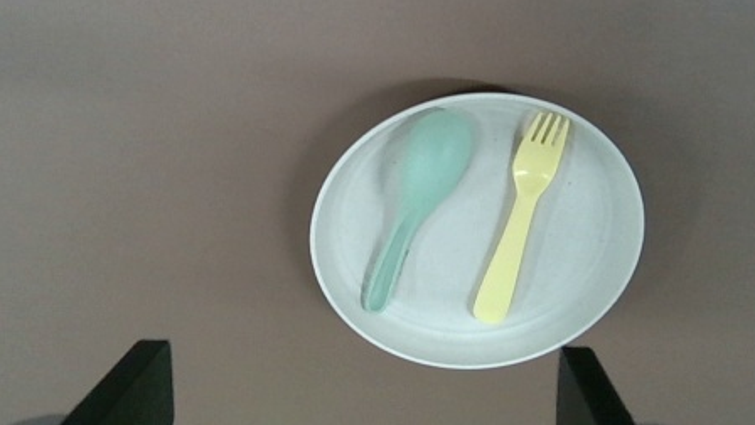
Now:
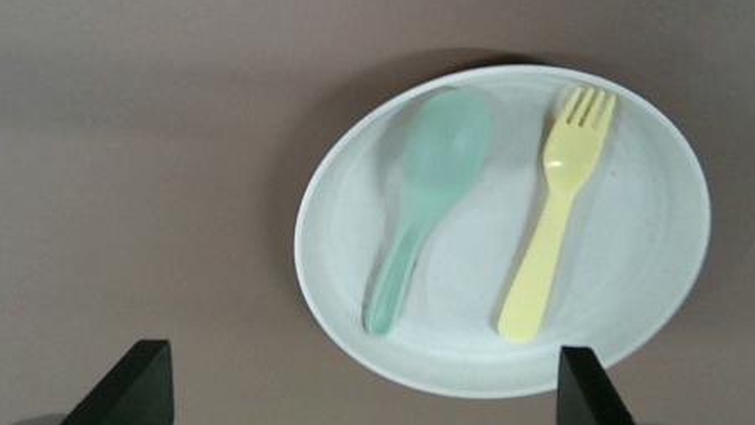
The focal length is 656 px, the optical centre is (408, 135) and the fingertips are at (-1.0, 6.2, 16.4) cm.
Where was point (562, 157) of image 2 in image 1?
[527, 168]
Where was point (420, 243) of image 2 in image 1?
[411, 235]
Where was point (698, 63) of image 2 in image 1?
[637, 97]
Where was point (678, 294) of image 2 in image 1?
[619, 287]
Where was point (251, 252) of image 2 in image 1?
[272, 237]
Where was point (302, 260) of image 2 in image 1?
[316, 245]
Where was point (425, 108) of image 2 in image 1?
[419, 124]
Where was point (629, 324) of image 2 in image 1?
[580, 312]
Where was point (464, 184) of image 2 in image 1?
[448, 188]
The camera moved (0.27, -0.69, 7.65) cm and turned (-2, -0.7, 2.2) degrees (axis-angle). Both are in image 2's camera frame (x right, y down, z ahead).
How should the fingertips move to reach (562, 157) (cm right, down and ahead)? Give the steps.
Same point in image 1: (527, 168)
Lens distortion: small
Corrected for the turn = (527, 168) rotated by (2, 0.7, -2.2) degrees = (536, 140)
Parallax in x = 536 - 562 = -26 px
Pixels from centre = 536 - 408 = 128 px
Depth = (focal length * move right - pixels from centre * move ahead) / parallax = (656 * 0.27 - 128 * 7.65) / (-26) = (177.12 - 979.2) / (-26) = -802.08 / (-26) = 30.8 cm
Right of the camera = (x - centre x) * depth / focal length = (562 - 408) * 30.8 / 656 = 7.2 cm
Down from the camera = (y - centre y) * depth / focal length = (157 - 135) * 30.8 / 656 = 1.0 cm
Offset = (right, down, depth) - fingertips = (7.2, 1.0, 30.8) - (-1.0, 6.2, 16.4) = (8.2, -5.2, 14.4) cm
Between the fingers? no
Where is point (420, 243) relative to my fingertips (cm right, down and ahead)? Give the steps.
Same point in image 1: (411, 235)
Lens distortion: small
Corrected for the turn = (411, 235) rotated by (2, 0.7, -2.2) degrees = (422, 211)
Parallax in y = 211 - 243 = -32 px
Pixels from centre = 211 - 135 = 76 px
Depth = (focal length * move down - pixels from centre * move ahead) / parallax = (656 * (-0.69) - 76 * 7.65) / (-32) = (-452.64 - 581.4) / (-32) = -1034.04 / (-32) = 32.3 cm
Right of the camera = (x - centre x) * depth / focal length = (420 - 408) * 32.3 / 656 = 0.6 cm
Down from the camera = (y - centre y) * depth / focal length = (243 - 135) * 32.3 / 656 = 5.3 cm
Offset = (right, down, depth) - fingertips = (0.6, 5.3, 32.3) - (-1.0, 6.2, 16.4) = (1.6, -0.9, 15.9) cm
Between the fingers? no
